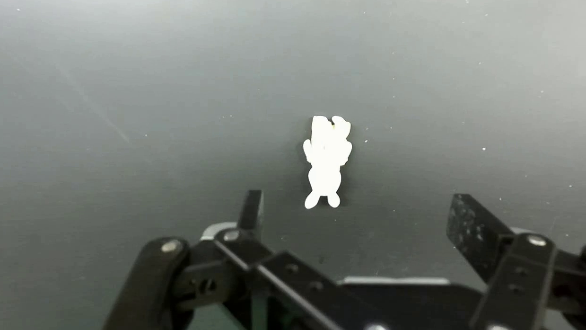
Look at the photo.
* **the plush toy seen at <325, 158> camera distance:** 35 cm
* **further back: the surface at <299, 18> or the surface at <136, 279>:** The surface at <299, 18>
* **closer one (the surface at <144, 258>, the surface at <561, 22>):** The surface at <144, 258>
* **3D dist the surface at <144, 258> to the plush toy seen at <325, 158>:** 27 cm
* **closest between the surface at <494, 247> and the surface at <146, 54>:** The surface at <494, 247>
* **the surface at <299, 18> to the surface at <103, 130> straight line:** 24 cm
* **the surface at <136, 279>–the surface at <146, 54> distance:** 32 cm
